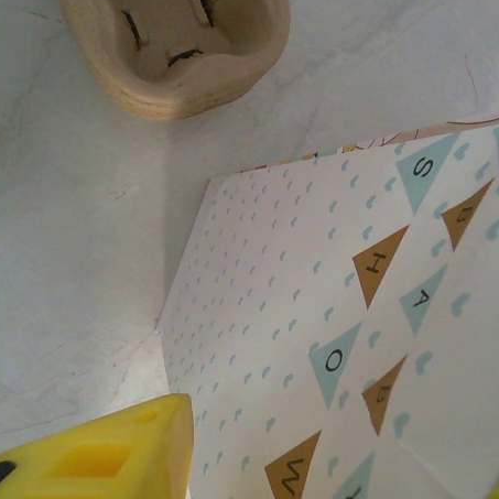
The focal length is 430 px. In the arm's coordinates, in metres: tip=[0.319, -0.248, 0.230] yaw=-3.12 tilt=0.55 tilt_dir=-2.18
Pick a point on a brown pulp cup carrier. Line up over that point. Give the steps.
Brown pulp cup carrier: pixel (174, 53)
Spot straight below the gripper: (161, 301)
Error right in the picture ≈ 0.004 m
Error up in the picture ≈ 0.146 m
Picture right, in the arm's axes = (cos(yaw), sin(yaw)) = (cos(-3.12), sin(-3.12)) = (-1.000, -0.022)
Picture up, in the arm's axes = (-sin(yaw), cos(yaw)) = (0.022, -1.000)
Move = error right · picture right + error up · picture up = 0.004 · (-1.000, -0.022) + 0.146 · (0.022, -1.000) = (-0.001, -0.146) m
New position = tip + move = (0.319, -0.248) + (-0.001, -0.146) = (0.318, -0.394) m
Distance to move = √((-0.001)² + (-0.146)²) = 0.146 m
Lined up before the move (within 0.02 m)? 0.146 ≥ 0.02, so no
